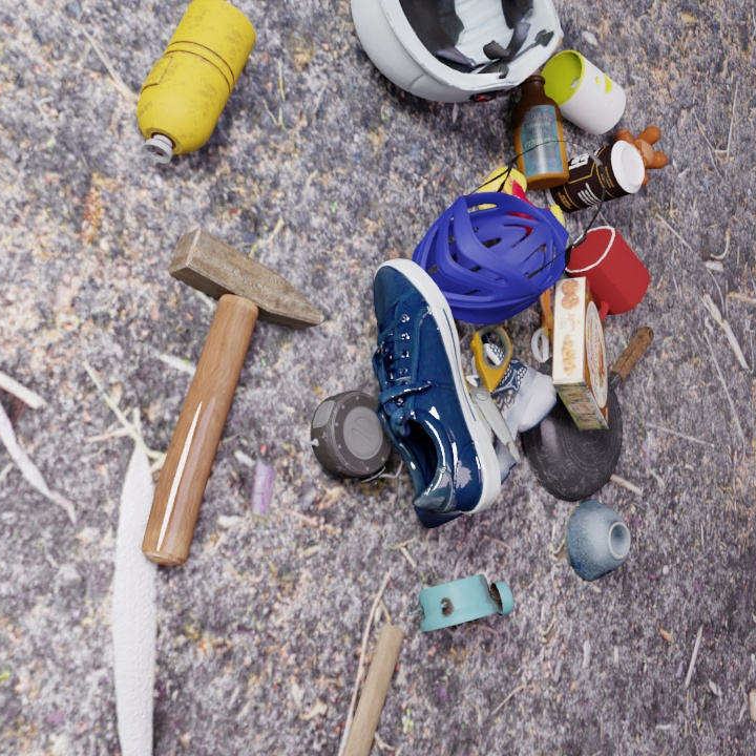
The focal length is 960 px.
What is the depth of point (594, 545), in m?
1.269
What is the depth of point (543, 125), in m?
1.264
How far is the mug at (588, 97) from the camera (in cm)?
137.6
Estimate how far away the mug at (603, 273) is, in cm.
135.8
